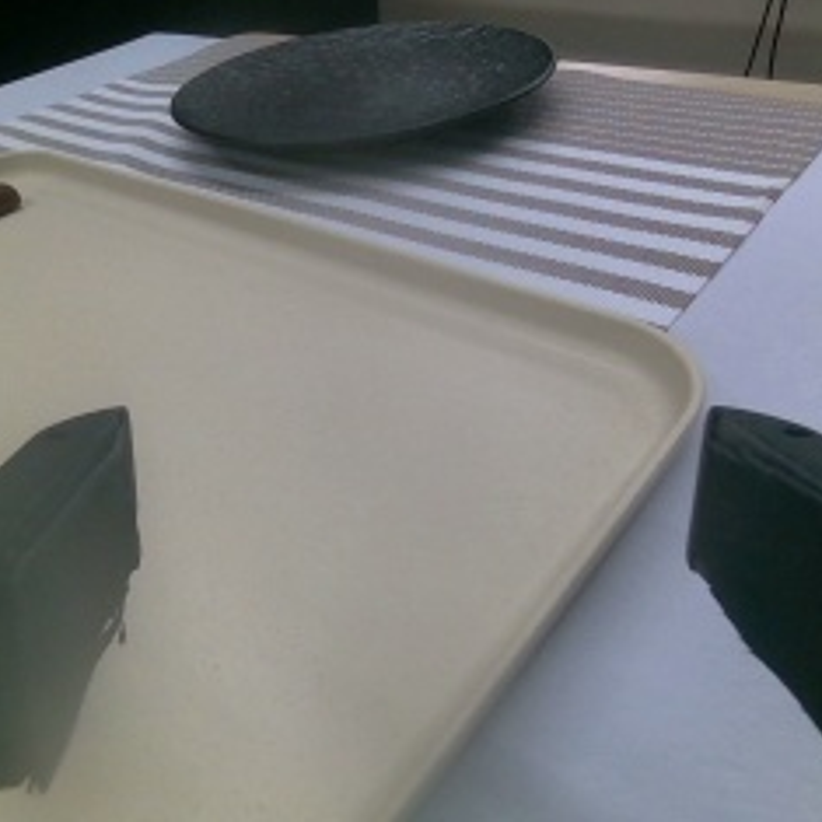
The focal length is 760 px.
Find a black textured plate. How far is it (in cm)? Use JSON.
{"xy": [365, 85], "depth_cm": 43.6}
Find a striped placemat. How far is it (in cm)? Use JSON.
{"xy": [596, 194], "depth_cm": 31.1}
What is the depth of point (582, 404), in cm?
20.3
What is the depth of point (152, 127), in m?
0.451
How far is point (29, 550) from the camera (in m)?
0.067
